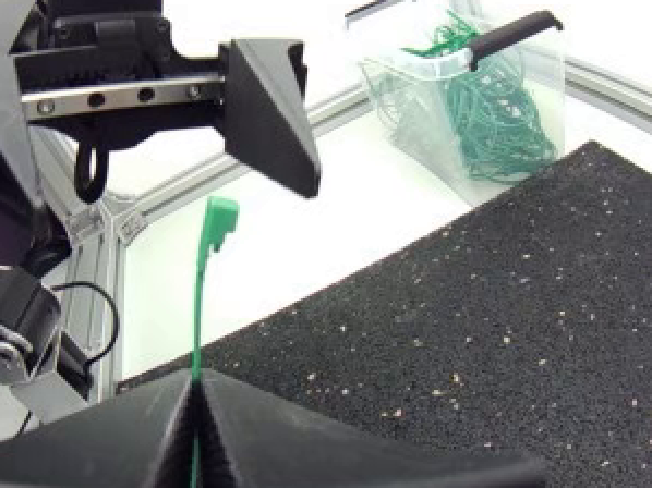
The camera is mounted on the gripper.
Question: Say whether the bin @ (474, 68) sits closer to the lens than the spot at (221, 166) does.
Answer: yes

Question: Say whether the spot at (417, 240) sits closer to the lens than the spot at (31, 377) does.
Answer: no

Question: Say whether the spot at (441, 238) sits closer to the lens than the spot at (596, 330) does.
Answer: no

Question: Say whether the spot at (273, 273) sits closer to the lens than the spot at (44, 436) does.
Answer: no

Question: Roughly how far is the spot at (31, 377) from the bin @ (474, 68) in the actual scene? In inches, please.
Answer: 18.4 in

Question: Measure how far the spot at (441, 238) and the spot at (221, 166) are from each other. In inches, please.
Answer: 16.2 in

